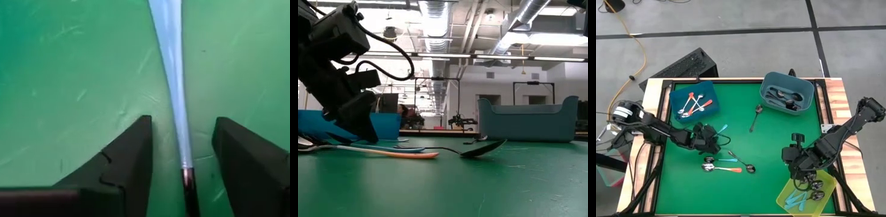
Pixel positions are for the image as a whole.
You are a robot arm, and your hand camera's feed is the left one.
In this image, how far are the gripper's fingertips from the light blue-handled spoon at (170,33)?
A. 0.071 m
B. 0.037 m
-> B. 0.037 m
